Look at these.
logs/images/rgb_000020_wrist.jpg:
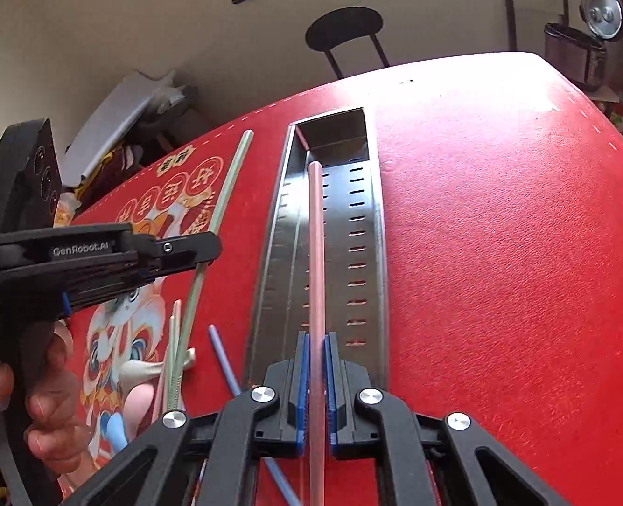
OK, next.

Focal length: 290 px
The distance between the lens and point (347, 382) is eighty-seven millimetres.
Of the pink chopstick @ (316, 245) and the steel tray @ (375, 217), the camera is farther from the steel tray.
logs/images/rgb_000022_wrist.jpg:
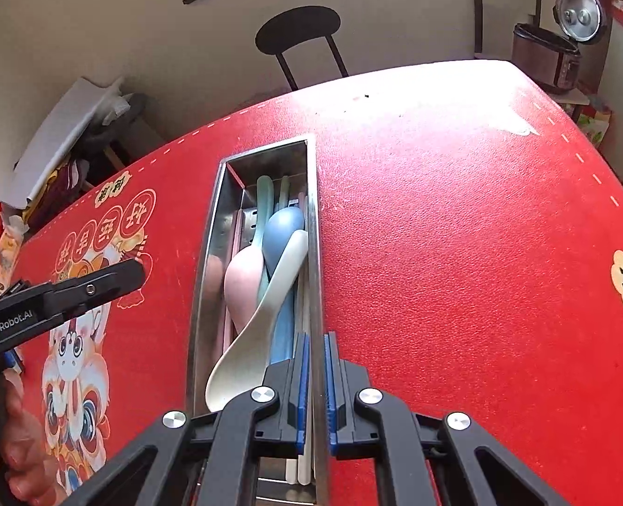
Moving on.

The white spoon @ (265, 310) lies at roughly one hundred ninety millimetres from the camera.
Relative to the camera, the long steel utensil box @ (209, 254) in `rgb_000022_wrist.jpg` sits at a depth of two hundred seventeen millimetres.
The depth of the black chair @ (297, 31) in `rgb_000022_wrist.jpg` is six hundred nineteen millimetres.
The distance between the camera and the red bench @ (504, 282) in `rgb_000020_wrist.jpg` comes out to one hundred seventy-nine millimetres.
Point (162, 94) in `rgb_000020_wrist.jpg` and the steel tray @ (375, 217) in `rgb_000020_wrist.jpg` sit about one thousand sixty-five millimetres from each other.
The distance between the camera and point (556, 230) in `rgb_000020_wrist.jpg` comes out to one hundred seventy-seven millimetres.
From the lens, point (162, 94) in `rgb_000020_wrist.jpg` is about eight hundred fifty-nine millimetres away.
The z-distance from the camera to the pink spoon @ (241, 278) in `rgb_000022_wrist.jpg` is two hundred fifteen millimetres.
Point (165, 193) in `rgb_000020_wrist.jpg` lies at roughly four hundred forty-three millimetres from the camera.
